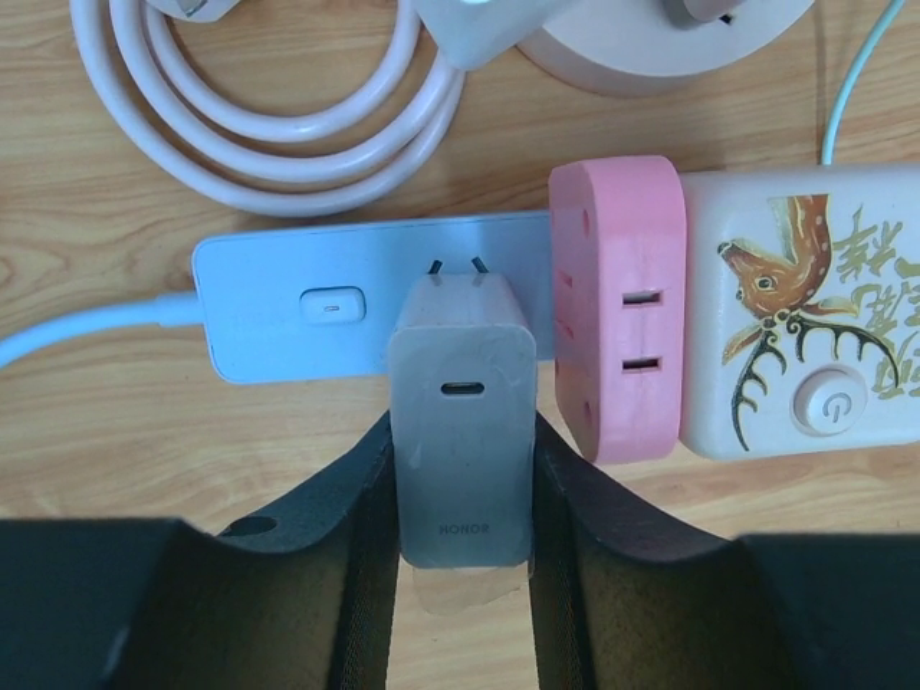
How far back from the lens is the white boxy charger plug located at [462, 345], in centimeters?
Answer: 10.7 cm.
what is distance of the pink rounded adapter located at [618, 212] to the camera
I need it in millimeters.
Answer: 99 mm.
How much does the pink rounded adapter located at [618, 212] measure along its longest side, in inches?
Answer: 2.4 in.
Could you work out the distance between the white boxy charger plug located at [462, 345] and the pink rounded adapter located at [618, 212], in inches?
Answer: 1.5 in.
